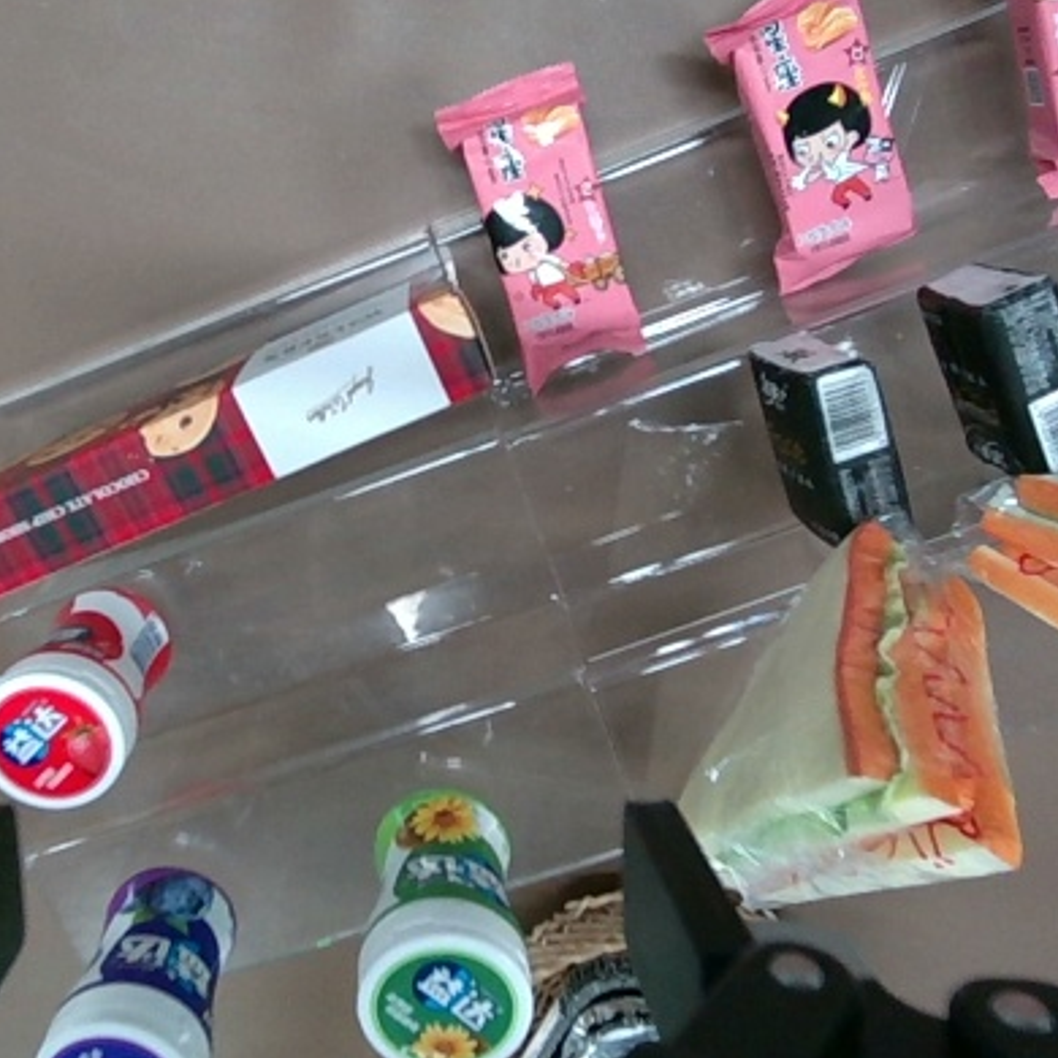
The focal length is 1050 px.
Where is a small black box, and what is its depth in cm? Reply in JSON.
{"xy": [823, 400], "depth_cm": 35.4}
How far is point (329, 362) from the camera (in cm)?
39.0
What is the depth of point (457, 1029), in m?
0.319
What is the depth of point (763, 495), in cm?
50.7
